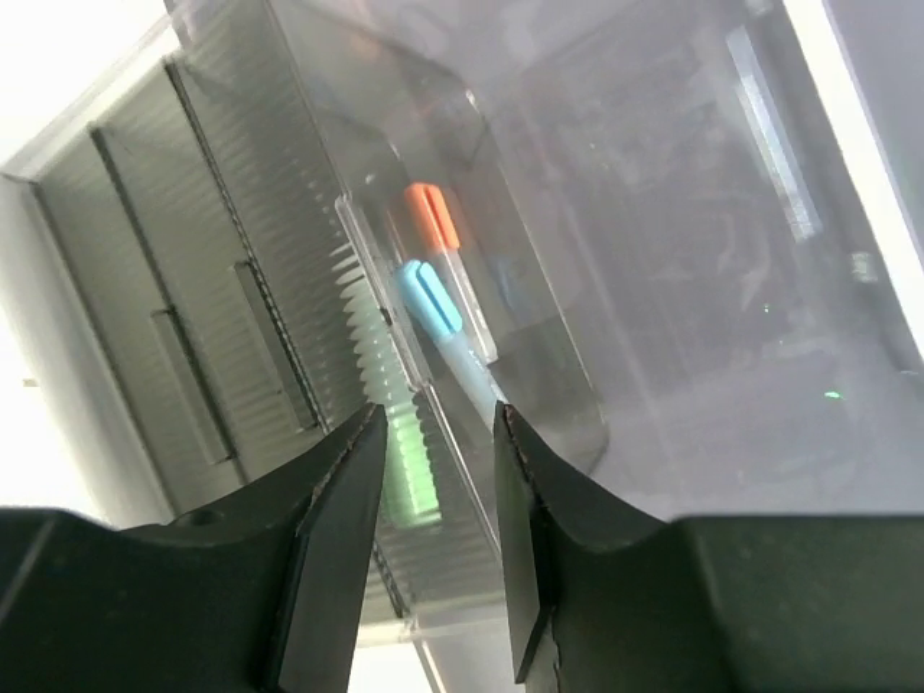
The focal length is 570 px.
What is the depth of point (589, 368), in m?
0.353
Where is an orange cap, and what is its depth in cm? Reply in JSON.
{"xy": [425, 198], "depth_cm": 34.7}
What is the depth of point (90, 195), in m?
0.246
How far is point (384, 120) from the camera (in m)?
0.342
